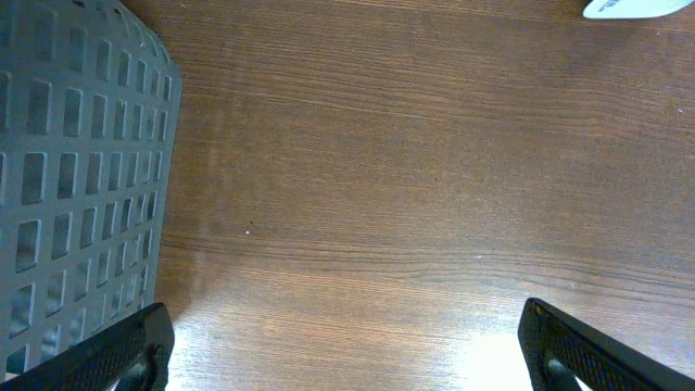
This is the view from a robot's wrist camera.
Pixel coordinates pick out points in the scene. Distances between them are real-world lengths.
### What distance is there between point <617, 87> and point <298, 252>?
~36.6 cm

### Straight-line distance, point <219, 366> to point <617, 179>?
~46.9 cm

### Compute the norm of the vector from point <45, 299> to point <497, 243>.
~37.4 cm

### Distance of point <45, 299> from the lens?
~21.0 cm

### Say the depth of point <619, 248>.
~36.6 cm

